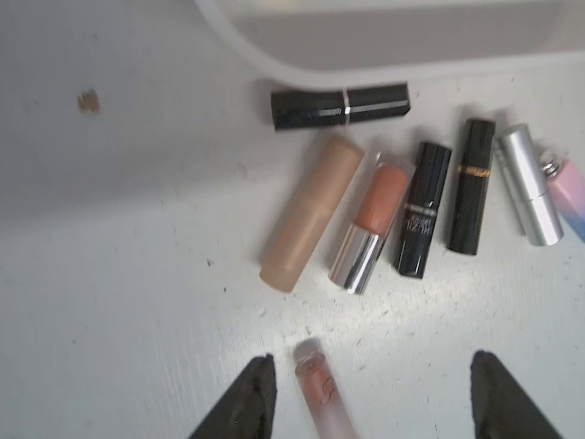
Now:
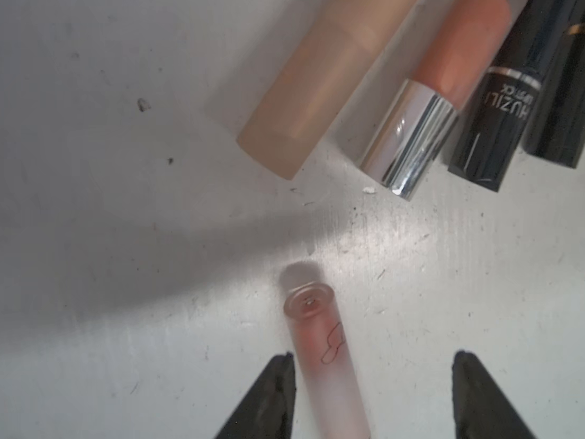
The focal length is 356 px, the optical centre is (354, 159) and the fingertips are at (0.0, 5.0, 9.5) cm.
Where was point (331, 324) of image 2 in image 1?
[324, 376]
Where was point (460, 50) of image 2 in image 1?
[379, 203]
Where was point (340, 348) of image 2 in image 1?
[333, 394]
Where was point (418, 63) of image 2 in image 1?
[357, 214]
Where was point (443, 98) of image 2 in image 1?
[372, 232]
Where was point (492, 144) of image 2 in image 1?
[411, 252]
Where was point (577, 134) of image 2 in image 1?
[472, 235]
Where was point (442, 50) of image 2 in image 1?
[368, 206]
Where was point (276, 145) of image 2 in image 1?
[279, 275]
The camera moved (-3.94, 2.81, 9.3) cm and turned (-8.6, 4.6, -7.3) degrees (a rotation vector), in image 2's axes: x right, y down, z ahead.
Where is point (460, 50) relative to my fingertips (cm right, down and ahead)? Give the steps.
Match in image 1: (379, 203)
Lens distortion: small
Corrected for the turn = (379, 203) rotated by (8.6, -4.6, 7.3) degrees = (348, 150)
Parallax in x = 348 - 460 = -112 px
Pixels from centre = 348 - 354 = -6 px
Depth = (focal length * move right - pixels from centre * move ahead) / parallax = (356 * (-3.94) - (-6) * 9.3) / (-112) = (-1402.64 - (-55.8)) / (-112) = -1346.84 / (-112) = 12.0 cm
Right of the camera ~ 3.6 cm
Down from the camera ~ -3.5 cm
Offset = (right, down, depth) - fingertips = (3.6, -3.5, 12.0) - (0.0, 5.0, 9.5) = (3.6, -8.5, 2.5) cm
Between the fingers? no
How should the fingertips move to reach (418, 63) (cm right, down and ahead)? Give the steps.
Match in image 1: (357, 214)
Lens distortion: small, but non-square pixels can throw off triangulation
Estimated depth ~ 12.4 cm
Right of the camera = (x - centre x) * depth / focal length = (418 - 354) * 12.4 / 356 = 2.2 cm
Down from the camera = (y - centre y) * depth / focal length = (63 - 159) * 12.4 / 356 = -3.3 cm
Offset = (right, down, depth) - fingertips = (2.2, -3.3, 12.4) - (0.0, 5.0, 9.5) = (2.2, -8.3, 2.9) cm
Between the fingers? no
